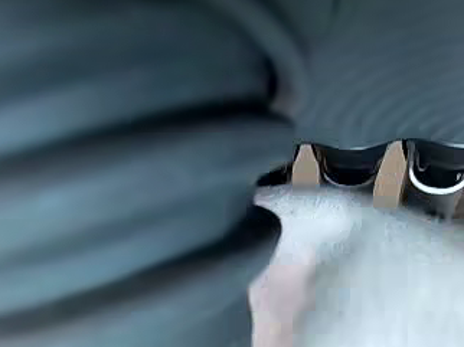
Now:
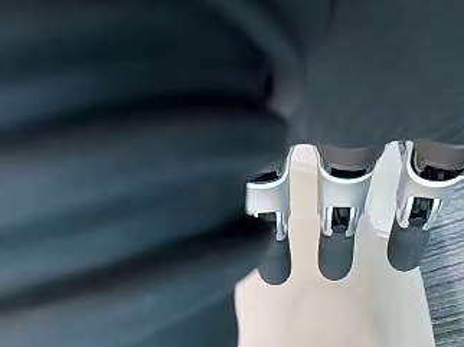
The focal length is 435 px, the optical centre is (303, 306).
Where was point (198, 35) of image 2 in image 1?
on the gripper
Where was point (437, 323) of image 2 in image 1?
out of view
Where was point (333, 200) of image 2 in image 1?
moved
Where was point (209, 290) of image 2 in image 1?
on the gripper
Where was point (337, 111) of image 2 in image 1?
on the gripper
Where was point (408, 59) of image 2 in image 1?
on the gripper
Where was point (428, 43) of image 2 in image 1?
on the gripper
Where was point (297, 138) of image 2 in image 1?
on the gripper
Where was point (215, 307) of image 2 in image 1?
on the gripper
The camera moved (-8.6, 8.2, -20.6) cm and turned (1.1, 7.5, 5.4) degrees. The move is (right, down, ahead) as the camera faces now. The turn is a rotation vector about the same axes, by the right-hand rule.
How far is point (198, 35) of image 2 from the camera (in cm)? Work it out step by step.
Same point in image 1: it moves with the camera, so can't triangulate
Estimated depth ≈ 4.6 cm
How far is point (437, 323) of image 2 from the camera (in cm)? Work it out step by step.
Same point in image 1: out of view, so can't triangulate
Estimated depth ≈ 60.0 cm
